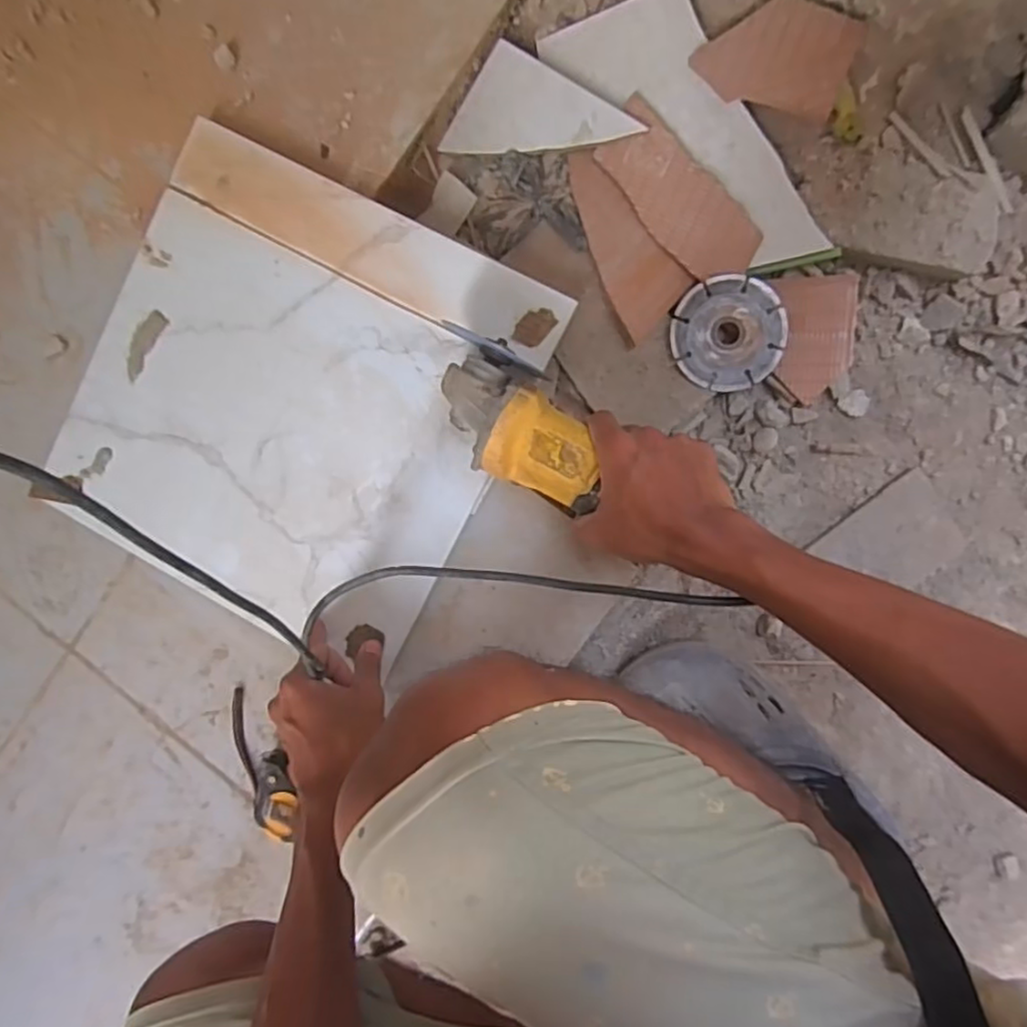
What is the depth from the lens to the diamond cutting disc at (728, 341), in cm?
58.3
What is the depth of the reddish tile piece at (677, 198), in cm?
57.9
